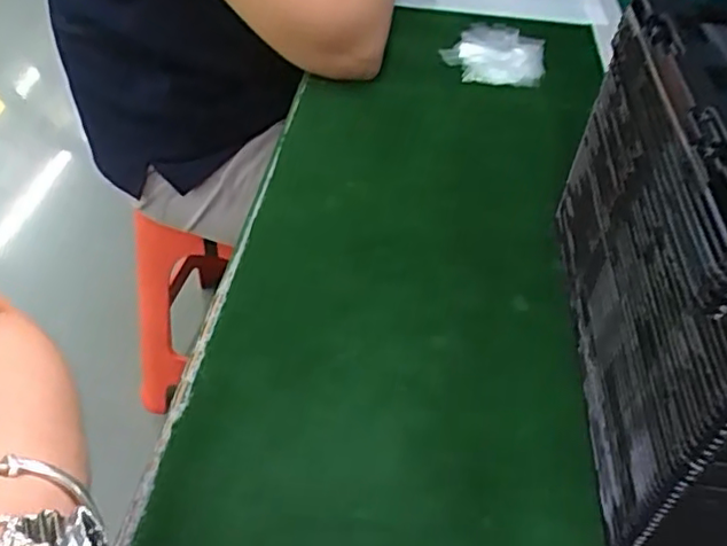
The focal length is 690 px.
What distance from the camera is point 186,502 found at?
344 millimetres

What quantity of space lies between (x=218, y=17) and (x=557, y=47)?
35.6 cm

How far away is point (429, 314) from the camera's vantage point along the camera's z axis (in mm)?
446

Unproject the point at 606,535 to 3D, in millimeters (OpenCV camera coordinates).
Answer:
(122, 132, 348)

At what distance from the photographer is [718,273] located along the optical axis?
0.247 metres

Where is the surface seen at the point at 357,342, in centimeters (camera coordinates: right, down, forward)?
(-0.4, 4.3, 42.8)

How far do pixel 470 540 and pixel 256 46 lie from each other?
527 mm

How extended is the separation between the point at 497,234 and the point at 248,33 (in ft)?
1.110

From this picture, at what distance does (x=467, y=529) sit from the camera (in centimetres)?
34.1

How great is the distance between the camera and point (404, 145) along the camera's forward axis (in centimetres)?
58.9

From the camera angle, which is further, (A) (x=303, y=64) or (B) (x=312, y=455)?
(A) (x=303, y=64)

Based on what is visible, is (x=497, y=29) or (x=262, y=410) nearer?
(x=262, y=410)

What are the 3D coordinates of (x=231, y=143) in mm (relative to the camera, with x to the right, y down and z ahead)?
(-162, -157, 844)

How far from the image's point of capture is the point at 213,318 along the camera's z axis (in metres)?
0.439

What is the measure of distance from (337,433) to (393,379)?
50 mm

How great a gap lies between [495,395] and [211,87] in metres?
0.533

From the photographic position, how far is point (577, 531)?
0.344 metres

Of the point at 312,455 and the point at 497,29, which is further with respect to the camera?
the point at 497,29

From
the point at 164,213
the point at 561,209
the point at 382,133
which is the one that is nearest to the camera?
the point at 561,209

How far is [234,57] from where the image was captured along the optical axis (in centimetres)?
73.0

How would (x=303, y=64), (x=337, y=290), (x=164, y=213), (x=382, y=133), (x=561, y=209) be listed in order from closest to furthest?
(x=337, y=290)
(x=561, y=209)
(x=382, y=133)
(x=303, y=64)
(x=164, y=213)

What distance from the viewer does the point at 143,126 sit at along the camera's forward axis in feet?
2.742

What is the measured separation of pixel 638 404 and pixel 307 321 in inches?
8.08
